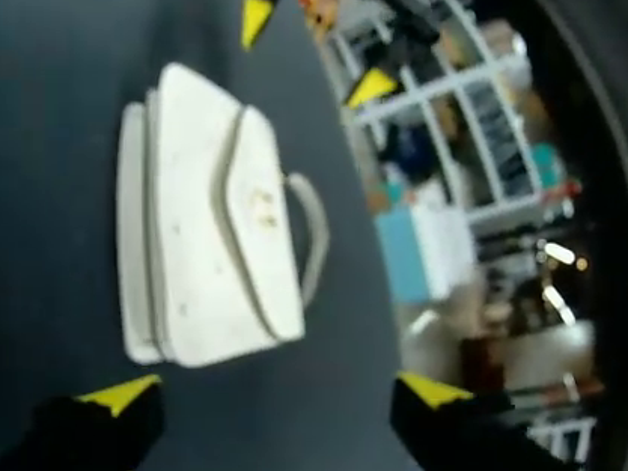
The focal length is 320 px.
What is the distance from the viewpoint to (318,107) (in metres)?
0.516

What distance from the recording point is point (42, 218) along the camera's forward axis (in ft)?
0.472

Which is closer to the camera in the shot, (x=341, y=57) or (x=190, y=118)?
(x=190, y=118)

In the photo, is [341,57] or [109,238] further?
[341,57]

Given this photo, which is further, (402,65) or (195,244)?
(402,65)

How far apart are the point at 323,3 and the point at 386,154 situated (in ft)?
5.500

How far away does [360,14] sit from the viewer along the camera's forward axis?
286.8cm

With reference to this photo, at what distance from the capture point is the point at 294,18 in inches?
22.59

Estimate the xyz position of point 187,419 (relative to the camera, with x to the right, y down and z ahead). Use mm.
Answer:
(-89, 132, 190)

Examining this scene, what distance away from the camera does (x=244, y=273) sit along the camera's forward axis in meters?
0.208

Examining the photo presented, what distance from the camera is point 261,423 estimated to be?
24.5 cm

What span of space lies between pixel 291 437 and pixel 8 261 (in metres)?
0.284

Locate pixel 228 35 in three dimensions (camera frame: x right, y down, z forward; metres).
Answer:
(-0.106, -0.272, 0.360)

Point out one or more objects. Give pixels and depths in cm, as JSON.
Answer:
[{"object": "bag", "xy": [210, 233], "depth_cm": 19.3}]

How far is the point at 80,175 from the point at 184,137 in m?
0.078

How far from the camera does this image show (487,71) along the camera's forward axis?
2238mm

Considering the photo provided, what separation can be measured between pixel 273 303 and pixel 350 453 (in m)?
0.273

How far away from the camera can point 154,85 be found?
9.57 inches
